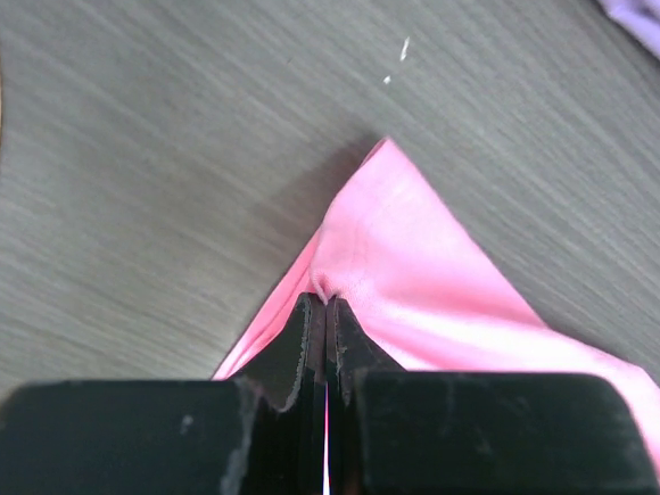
From the camera's point of view, is pixel <114, 170> or pixel <615, 176> farther away?
Answer:
Pixel <615, 176>
From the camera's point of view, is pixel <653, 157> or pixel <275, 240> farther away?
Answer:
Pixel <653, 157>
From the camera's point of view, is pixel <108, 31> or pixel <546, 145> farther away?
Answer:
Pixel <546, 145>
Tell me how far into the scene pixel <574, 117> sits, measured from the camera. Say it as you would aloud.
Answer:
Two hundred fifty-nine millimetres
Distance of pixel <574, 117> relative to pixel <546, 145>? Say it as you would aloud.
Answer:
Twenty-five millimetres
How distant is pixel <275, 240> from pixel <108, 31>? Say it as you would aloud.
Answer:
One hundred eleven millimetres
